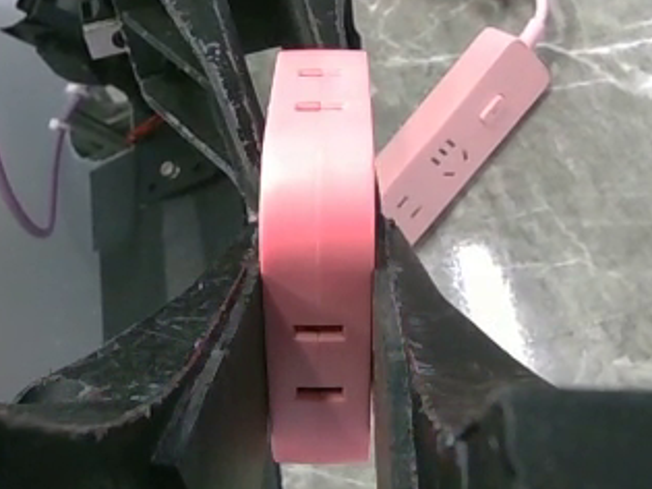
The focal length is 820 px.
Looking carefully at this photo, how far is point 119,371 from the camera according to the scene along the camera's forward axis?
8.3cm

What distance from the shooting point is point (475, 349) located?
8.9 centimetres

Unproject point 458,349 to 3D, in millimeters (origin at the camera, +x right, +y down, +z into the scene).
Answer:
(14, 11, 89)

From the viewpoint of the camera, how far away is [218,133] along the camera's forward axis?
7.98 inches

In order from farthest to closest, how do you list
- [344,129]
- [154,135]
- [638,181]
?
[154,135] > [638,181] > [344,129]

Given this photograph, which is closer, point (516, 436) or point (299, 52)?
point (516, 436)

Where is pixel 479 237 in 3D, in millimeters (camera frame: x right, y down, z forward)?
(86, -5, 458)

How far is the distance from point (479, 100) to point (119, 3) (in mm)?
274

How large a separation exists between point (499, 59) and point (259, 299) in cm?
35.8

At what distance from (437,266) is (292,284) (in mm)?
357

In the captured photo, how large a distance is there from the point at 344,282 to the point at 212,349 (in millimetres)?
30

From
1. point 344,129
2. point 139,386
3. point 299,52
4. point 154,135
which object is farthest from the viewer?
point 154,135

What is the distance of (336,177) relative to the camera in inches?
4.57

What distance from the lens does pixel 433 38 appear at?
0.507 m

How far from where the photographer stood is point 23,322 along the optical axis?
0.615 m

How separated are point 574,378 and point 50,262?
39.0 cm

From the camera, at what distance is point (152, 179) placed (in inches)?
22.90

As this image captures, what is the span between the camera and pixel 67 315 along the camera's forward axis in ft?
1.947

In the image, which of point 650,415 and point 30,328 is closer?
point 650,415

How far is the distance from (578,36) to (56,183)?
0.401 metres

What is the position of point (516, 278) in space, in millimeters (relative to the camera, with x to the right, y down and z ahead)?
(103, 18, 442)

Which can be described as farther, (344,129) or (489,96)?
(489,96)

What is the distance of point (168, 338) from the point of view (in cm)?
9.3
